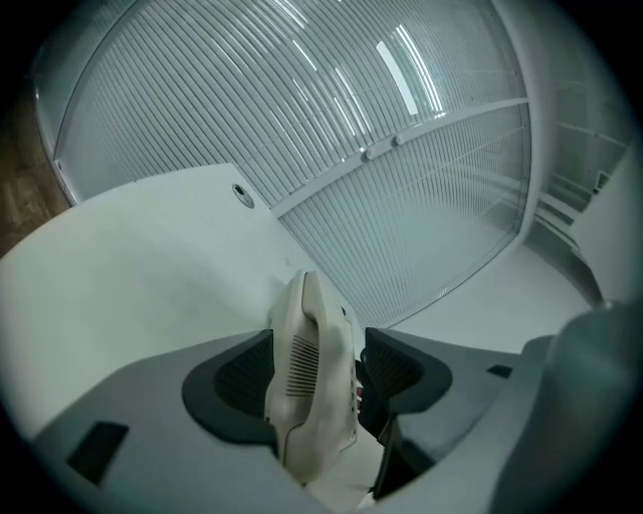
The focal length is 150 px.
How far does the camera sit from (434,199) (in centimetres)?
50.8

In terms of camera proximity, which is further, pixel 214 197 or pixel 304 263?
pixel 304 263

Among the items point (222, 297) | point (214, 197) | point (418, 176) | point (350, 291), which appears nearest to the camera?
point (222, 297)

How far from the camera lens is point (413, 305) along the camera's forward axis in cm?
91.9

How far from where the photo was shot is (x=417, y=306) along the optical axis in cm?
94.0

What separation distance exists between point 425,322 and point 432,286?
29.1 centimetres

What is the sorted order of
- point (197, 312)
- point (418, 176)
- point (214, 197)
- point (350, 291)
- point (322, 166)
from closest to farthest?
point (197, 312)
point (214, 197)
point (322, 166)
point (418, 176)
point (350, 291)

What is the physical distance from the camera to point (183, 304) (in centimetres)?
9.3

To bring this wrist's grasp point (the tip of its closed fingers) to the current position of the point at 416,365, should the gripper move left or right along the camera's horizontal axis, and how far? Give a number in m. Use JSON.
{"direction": "right", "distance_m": 0.029}

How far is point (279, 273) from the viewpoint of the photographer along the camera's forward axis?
27.9 centimetres

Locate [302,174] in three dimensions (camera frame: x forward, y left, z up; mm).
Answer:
(399, 55, 236)

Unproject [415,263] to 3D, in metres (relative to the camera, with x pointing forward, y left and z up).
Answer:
(0.688, -0.465, -0.033)

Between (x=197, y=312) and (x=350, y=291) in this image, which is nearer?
(x=197, y=312)

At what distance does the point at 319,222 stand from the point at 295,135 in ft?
0.891

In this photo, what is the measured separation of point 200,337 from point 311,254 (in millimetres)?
482

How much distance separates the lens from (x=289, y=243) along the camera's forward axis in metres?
0.425

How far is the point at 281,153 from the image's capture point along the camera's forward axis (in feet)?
1.171

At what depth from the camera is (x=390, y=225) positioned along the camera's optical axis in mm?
546

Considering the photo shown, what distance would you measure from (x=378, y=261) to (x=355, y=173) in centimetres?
37.9

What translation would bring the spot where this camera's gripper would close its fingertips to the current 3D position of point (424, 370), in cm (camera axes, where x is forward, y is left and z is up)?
(-6.9, -2.9, 1.2)

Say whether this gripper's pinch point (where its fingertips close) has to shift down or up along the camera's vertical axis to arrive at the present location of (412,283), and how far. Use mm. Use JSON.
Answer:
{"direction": "down", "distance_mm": 97}

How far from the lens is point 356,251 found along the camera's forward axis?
1.935ft

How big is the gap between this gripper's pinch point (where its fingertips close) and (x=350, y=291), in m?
0.631

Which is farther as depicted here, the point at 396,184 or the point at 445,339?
the point at 445,339

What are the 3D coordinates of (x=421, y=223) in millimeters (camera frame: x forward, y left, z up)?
(563, -416, 141)

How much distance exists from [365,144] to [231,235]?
42.9cm

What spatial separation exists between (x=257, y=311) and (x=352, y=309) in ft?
2.179
